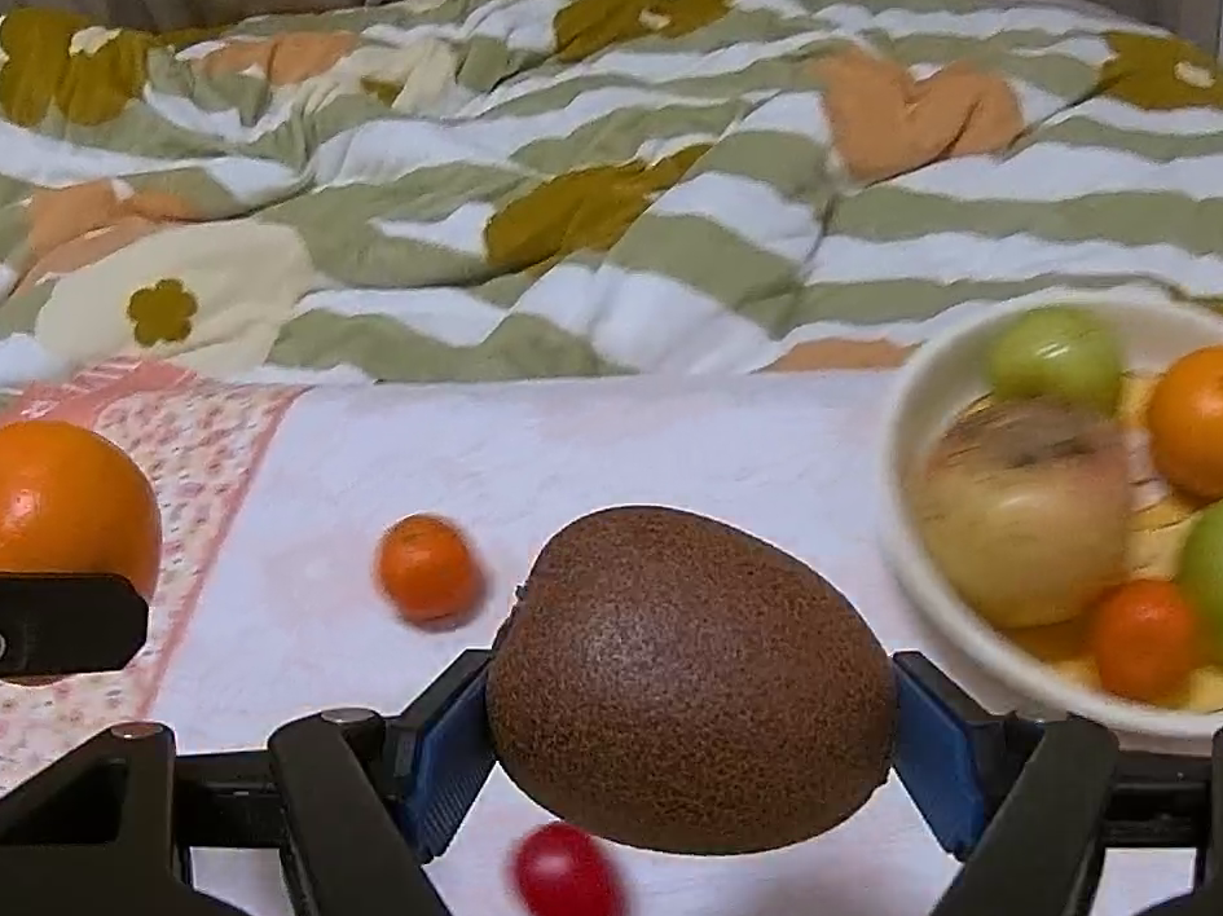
Question: Assuming identical actual sizes, which would cover more pixels: the brown kiwi or the red tomato at 564,877?
Answer: the brown kiwi

Question: Pulling a blind down over this picture from the top, which disappears first: the brown kiwi or the red tomato at 564,877?
Answer: the brown kiwi

Question: Which direction should the red tomato at 564,877 be pushed, away from the camera or toward the camera, so it ends up the same distance from the lens as the brown kiwi?
Answer: toward the camera

